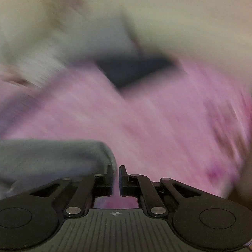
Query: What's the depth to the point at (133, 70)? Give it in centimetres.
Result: Estimated at 58.5 centimetres.
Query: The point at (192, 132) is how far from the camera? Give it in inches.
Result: 15.4 inches or so.
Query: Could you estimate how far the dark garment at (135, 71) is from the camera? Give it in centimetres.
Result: The depth is 57.8 centimetres.
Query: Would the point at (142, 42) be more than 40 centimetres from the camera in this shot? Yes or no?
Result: Yes
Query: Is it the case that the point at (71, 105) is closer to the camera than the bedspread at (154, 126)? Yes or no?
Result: No
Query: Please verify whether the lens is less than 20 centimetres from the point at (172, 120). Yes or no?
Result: No
